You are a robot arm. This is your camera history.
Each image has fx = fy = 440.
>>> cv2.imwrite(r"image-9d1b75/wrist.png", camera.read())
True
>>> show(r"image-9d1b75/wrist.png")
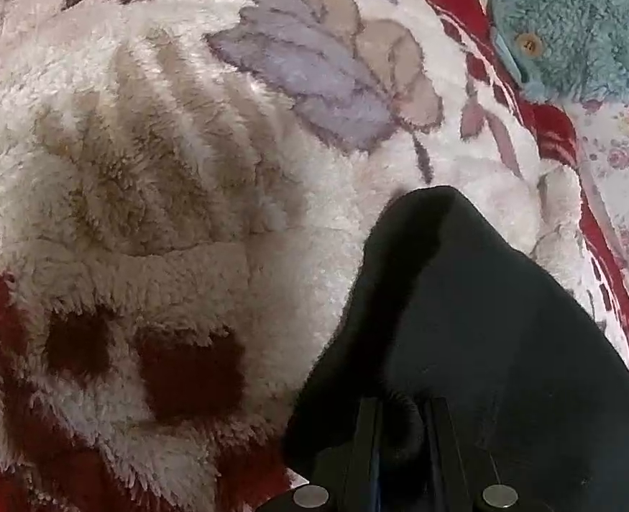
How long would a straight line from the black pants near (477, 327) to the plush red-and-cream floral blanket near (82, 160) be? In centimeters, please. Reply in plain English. Straight-line distance, the black pants near (477, 327) to the plush red-and-cream floral blanket near (82, 160): 13.6 cm.
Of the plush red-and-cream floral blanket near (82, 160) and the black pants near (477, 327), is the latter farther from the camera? Yep.
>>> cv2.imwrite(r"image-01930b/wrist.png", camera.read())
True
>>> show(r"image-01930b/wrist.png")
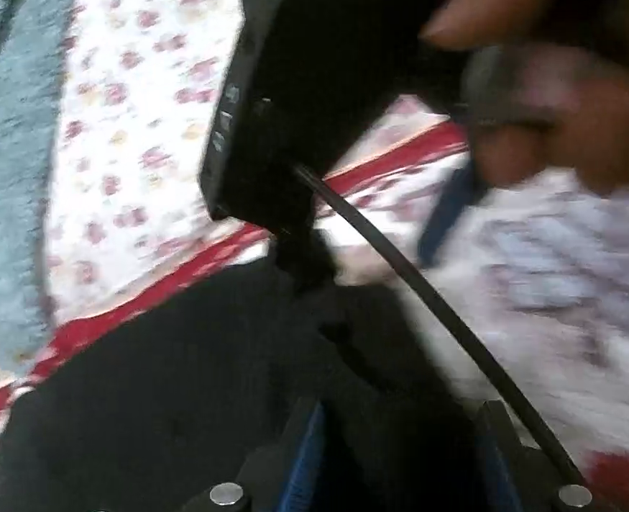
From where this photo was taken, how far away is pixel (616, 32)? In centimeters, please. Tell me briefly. The photo places pixel (616, 32) at a depth of 6.2 cm.
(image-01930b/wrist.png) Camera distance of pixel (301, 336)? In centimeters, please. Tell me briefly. The depth at pixel (301, 336) is 18.4 cm.
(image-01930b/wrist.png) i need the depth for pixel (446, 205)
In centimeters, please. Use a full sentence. From where the picture was taken, pixel (446, 205) is about 20.2 cm away.
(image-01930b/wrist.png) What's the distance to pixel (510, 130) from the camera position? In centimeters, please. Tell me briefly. The photo places pixel (510, 130) at a depth of 9.0 cm.
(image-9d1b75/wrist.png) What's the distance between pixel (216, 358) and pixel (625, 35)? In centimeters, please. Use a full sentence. In the real scene, pixel (216, 358) and pixel (625, 35) are separated by 44.0 cm, point to point.
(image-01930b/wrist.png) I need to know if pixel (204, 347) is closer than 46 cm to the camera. Yep.
